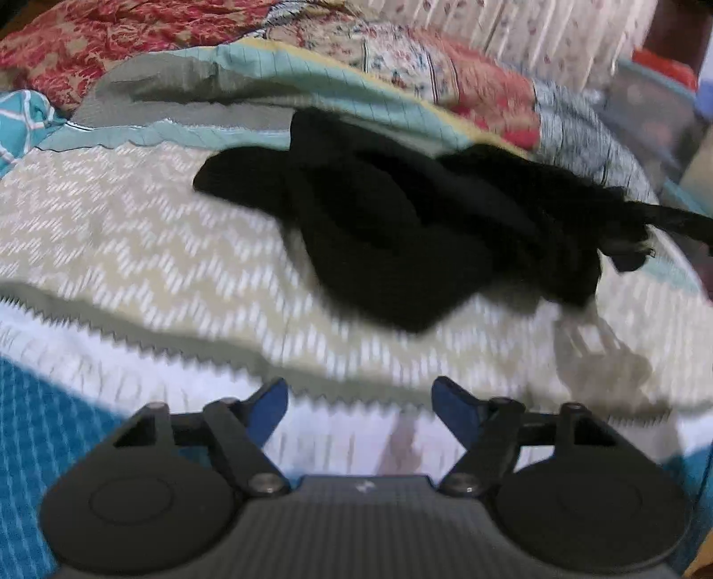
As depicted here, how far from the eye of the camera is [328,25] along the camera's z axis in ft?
1.889

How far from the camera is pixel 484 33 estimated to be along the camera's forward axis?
0.896 meters

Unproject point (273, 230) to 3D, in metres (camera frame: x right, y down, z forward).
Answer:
(-0.078, -0.064, 0.271)

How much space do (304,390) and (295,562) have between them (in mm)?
154

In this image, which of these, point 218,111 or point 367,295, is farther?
point 218,111

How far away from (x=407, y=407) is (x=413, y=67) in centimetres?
60.4

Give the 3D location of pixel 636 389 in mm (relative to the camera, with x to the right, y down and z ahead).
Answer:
(283, 87, 252)

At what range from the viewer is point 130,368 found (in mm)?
161

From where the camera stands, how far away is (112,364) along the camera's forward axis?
0.158 m

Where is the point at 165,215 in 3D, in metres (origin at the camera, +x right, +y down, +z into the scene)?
(-0.180, -0.081, 0.253)

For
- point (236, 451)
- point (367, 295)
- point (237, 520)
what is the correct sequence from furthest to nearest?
point (367, 295) > point (236, 451) > point (237, 520)

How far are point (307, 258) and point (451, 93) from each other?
50.1 centimetres

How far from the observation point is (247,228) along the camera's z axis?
0.265 m

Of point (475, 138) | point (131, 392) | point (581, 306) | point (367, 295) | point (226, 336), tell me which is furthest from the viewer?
point (475, 138)

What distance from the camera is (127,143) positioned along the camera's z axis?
1.117ft

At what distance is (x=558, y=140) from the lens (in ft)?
2.060

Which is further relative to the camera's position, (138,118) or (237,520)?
(138,118)

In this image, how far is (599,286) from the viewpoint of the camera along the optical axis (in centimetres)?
35.9

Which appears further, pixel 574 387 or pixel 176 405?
pixel 574 387

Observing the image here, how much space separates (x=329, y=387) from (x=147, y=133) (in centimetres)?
46.0

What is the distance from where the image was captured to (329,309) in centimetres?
23.5

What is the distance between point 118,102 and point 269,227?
50.2cm

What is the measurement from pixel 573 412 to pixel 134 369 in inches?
8.48
